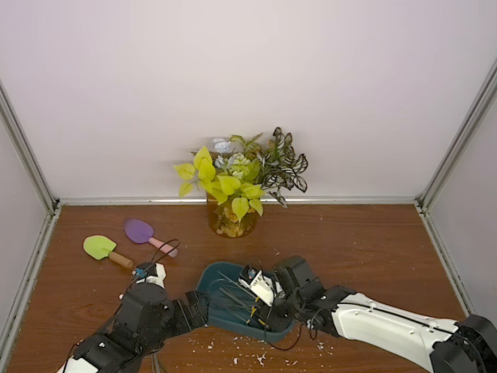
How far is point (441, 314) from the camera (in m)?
0.995
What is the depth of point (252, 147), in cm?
106.8
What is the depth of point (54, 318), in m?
0.994
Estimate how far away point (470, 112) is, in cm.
101.6
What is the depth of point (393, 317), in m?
0.564
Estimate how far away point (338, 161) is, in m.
1.152
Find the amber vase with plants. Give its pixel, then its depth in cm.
(238, 172), 103.8 cm
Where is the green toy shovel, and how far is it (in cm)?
(101, 248), 112.6 cm
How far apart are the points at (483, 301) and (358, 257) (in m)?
0.342
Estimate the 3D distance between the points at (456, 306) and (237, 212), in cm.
61.5
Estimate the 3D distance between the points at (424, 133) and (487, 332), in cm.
75.9
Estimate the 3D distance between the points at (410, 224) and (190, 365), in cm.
79.3
